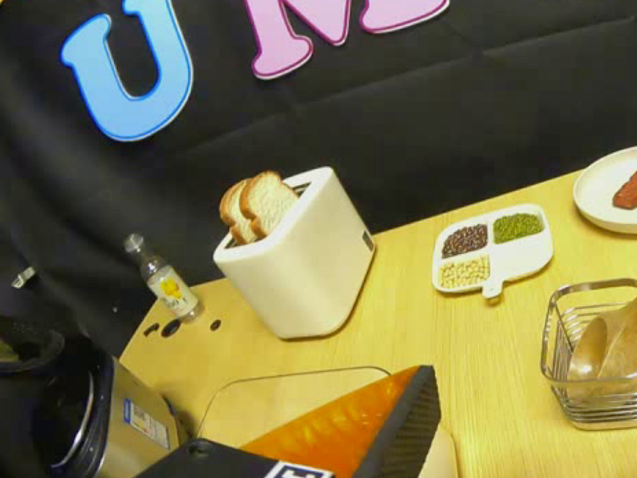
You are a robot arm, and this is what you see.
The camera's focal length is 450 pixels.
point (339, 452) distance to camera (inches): 4.2
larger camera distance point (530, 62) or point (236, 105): point (236, 105)
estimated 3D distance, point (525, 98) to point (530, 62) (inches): 2.9
